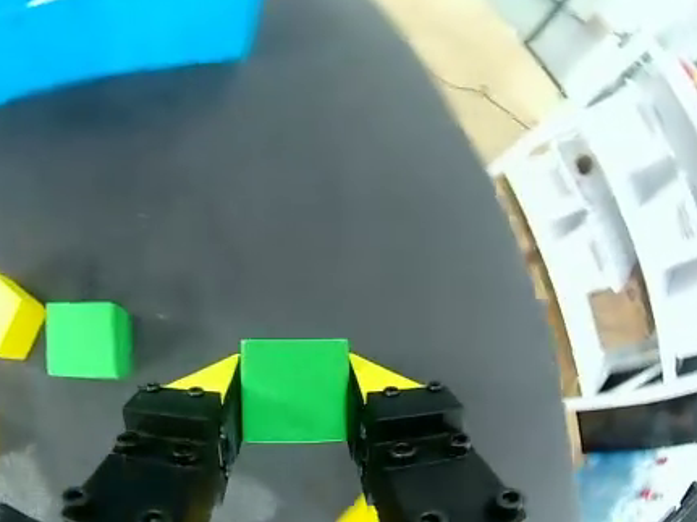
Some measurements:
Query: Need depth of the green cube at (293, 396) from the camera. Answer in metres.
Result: 0.106 m.
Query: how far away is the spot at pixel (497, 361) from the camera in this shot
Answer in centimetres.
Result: 19.6 cm.
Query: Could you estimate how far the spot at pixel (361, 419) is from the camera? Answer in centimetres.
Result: 8.9 cm.
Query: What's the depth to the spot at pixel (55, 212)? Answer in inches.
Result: 5.0 in.
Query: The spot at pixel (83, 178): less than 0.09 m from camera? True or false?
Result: False.
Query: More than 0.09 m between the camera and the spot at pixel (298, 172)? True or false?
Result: True.
